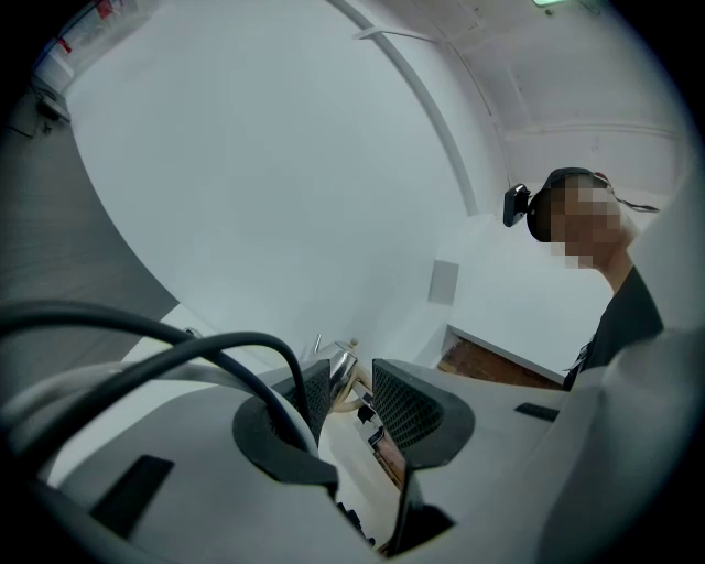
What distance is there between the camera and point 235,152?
13.99 inches

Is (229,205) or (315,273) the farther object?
(315,273)

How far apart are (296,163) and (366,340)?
2.407ft

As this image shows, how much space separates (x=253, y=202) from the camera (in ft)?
1.373

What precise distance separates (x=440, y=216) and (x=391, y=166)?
379 millimetres

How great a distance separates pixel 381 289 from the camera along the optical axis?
69.6 cm

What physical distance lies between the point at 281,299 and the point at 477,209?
1.193 metres

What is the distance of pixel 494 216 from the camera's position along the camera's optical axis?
823mm

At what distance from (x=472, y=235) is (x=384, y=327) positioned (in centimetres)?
69.2

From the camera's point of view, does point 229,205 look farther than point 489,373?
No

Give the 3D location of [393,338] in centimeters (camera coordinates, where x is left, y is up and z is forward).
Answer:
(-21.1, -30.2, 79.7)

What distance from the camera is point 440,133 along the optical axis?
0.684m

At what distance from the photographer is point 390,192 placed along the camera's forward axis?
62.4cm

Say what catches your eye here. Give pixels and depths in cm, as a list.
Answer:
- kettle [338,365]: 45.2 cm

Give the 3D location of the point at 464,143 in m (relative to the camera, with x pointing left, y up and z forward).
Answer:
(-0.669, 0.806, 0.714)

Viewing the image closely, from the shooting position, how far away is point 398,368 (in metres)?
0.095

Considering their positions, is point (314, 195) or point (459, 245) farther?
point (459, 245)

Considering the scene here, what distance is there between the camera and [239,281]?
0.444 m
